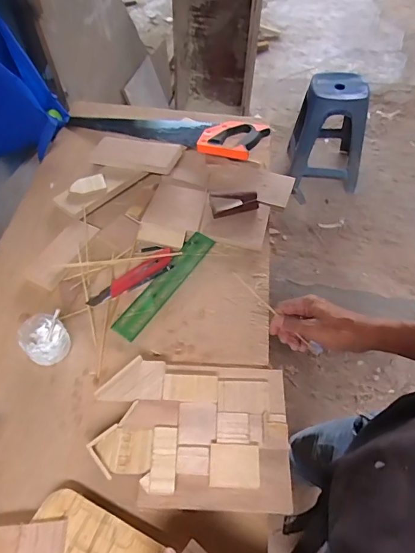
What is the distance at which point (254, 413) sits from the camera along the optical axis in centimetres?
57.2

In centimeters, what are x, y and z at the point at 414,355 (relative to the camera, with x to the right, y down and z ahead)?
(25.2, 9.7, 48.2)

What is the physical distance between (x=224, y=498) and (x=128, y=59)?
176.7 cm

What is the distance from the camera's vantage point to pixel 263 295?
28.57 inches

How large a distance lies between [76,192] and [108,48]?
1.063 meters

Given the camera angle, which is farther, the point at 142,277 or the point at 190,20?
the point at 190,20

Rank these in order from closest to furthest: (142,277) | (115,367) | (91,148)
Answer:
(115,367), (142,277), (91,148)

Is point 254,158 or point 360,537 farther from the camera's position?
point 254,158

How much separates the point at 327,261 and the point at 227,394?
130.1 centimetres

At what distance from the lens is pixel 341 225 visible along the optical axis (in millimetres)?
1879

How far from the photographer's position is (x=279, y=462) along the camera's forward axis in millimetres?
545

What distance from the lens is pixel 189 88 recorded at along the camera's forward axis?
7.618ft

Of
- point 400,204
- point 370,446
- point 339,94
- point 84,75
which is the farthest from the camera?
point 400,204

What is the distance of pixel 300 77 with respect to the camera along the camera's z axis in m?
2.606

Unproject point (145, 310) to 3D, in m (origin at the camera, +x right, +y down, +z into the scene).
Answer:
(-0.106, 0.059, 0.684)

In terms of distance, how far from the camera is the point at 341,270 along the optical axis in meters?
1.728

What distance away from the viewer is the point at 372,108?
241.3 centimetres

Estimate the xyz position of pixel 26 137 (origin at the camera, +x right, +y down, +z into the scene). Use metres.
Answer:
(-0.436, -0.336, 0.949)

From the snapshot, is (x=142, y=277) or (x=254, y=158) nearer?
(x=142, y=277)

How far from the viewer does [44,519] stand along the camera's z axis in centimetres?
49.3

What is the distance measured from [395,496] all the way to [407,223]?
176.4 cm

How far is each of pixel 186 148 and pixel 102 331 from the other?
47.5 cm

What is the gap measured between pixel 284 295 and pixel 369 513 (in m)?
1.256
